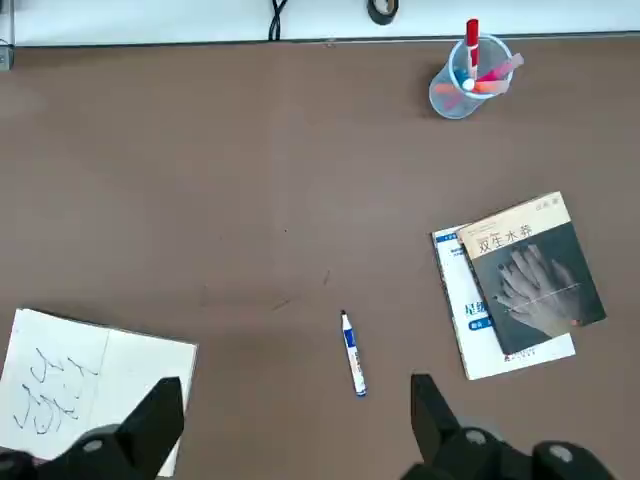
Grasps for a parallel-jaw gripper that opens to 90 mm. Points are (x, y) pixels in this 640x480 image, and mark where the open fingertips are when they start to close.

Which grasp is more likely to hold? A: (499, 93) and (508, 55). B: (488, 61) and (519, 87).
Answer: B

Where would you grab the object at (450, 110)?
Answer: [[448, 32], [489, 60]]

